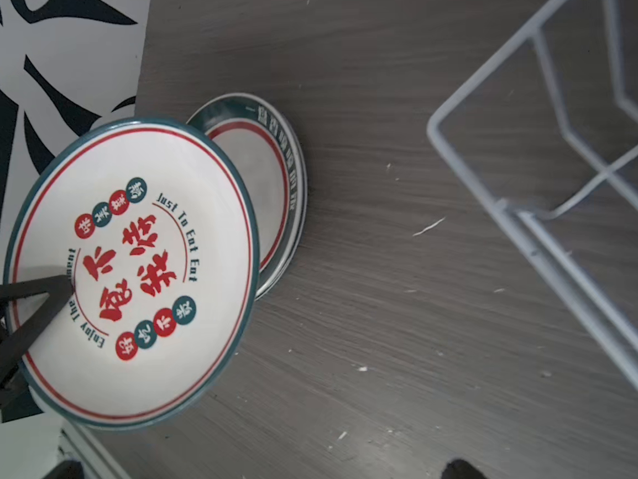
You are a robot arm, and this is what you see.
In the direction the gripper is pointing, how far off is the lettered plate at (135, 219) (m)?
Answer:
0.195 meters.
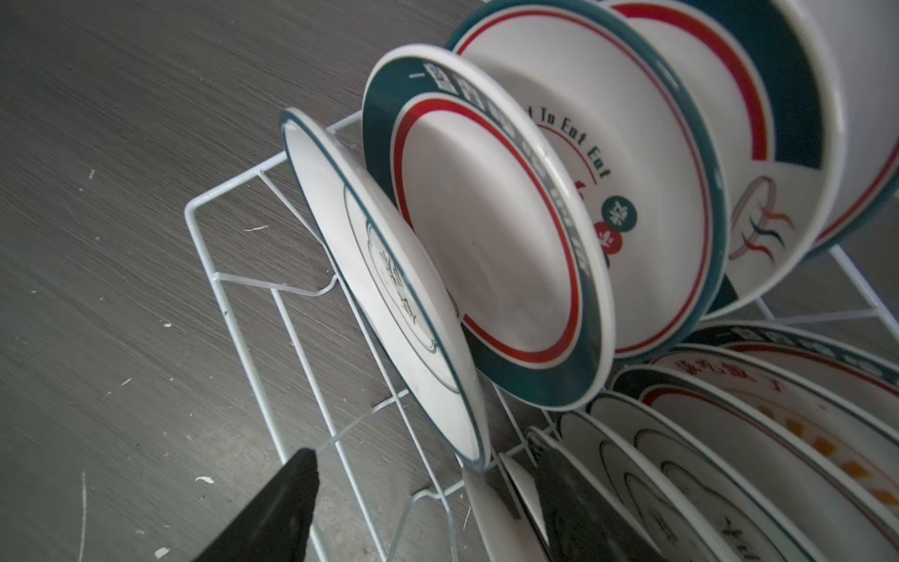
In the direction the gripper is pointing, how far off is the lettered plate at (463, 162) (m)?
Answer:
0.098 meters.
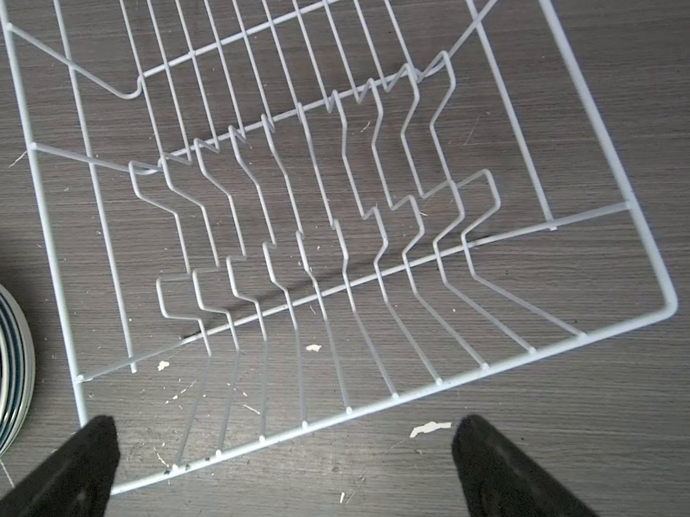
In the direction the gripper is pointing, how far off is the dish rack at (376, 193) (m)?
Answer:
0.231 meters.
